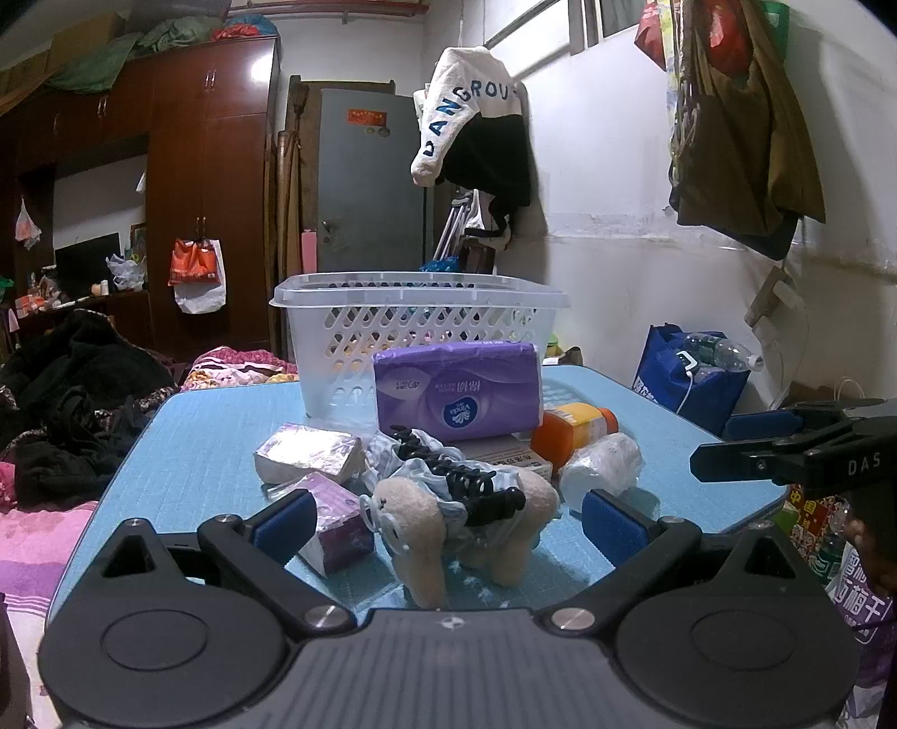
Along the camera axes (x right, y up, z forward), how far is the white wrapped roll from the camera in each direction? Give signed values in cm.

(9.7, -4.6, 25.3)

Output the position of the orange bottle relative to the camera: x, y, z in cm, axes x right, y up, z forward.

(9.1, -2.4, 30.0)

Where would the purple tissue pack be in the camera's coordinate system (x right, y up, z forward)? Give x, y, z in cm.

(0.5, 0.5, 29.0)

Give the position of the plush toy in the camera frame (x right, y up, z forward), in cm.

(0.0, -5.5, 17.2)

